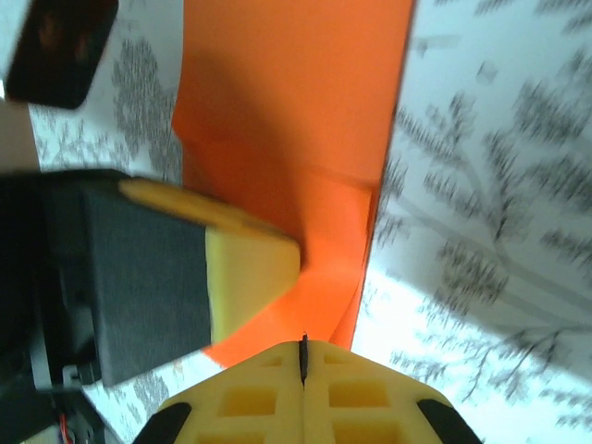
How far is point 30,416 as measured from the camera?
1.176 ft

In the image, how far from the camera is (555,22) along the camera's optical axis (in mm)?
75

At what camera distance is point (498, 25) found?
8.1 centimetres

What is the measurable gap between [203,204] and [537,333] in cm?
10.8

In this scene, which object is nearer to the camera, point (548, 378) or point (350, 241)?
point (548, 378)

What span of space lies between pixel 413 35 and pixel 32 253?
4.68 inches

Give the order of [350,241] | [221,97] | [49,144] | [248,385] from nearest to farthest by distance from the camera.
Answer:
[248,385] → [350,241] → [221,97] → [49,144]

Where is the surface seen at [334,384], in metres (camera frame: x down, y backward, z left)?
(0.032, -0.070, -0.007)

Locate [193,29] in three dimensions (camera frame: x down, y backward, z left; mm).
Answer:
(-77, -144, 42)

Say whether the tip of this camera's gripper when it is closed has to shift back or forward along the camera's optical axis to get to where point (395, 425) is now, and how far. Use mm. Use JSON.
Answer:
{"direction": "back", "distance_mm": 35}

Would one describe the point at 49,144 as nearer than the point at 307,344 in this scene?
No

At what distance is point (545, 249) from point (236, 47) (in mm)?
118

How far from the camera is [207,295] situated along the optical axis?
4.06 inches

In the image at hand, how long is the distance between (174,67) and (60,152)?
156mm

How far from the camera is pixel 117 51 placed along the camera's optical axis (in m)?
0.183

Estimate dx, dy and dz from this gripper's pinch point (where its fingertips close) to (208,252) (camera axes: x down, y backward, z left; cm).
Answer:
(-2.7, -0.7, 2.6)

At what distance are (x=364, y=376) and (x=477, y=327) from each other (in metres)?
0.046

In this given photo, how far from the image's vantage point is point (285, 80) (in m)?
0.121

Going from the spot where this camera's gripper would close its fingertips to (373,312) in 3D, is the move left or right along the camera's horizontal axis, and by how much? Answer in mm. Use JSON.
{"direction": "right", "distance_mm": 23}

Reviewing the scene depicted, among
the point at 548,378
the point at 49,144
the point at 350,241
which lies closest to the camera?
the point at 548,378

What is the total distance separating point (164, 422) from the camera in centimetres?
5.8

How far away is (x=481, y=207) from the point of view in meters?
0.092

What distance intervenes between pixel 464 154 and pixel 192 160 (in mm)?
114

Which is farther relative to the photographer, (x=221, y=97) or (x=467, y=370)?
(x=221, y=97)

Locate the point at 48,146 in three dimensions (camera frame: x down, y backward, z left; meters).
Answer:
(-0.057, -0.270, 0.189)

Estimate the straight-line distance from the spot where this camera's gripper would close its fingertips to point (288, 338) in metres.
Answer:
0.055

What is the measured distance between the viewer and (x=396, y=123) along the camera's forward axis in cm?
10.1
